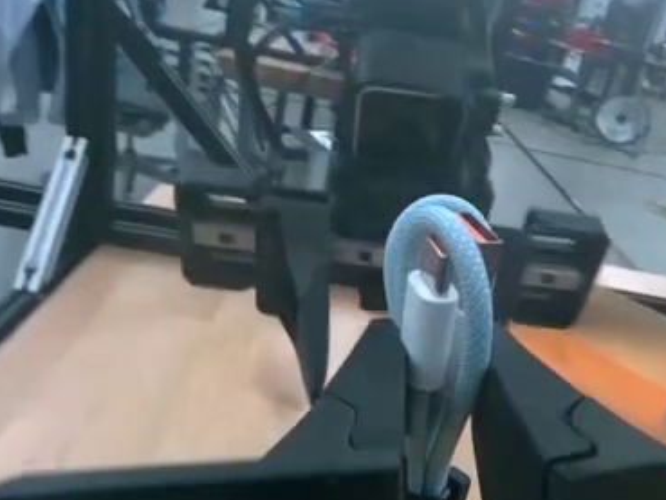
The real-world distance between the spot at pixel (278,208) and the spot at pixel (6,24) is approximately 226 cm.
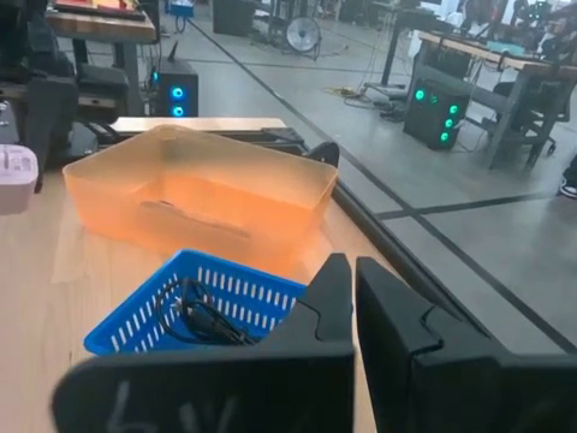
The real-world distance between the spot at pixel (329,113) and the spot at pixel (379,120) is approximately 47 cm.
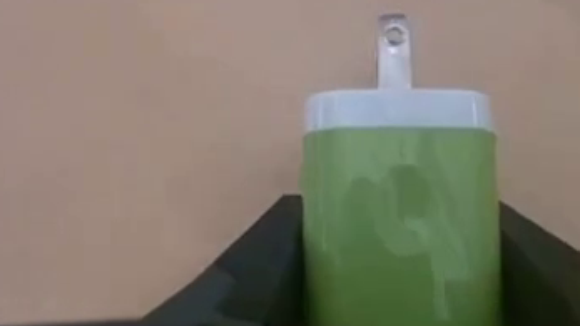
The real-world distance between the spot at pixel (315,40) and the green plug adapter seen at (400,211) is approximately 5 cm.
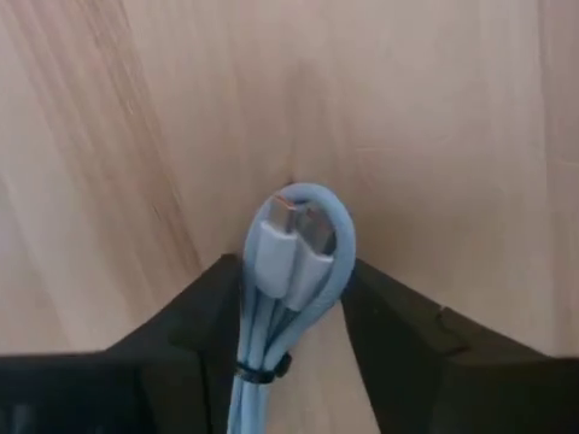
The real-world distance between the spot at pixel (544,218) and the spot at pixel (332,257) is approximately 5 cm.
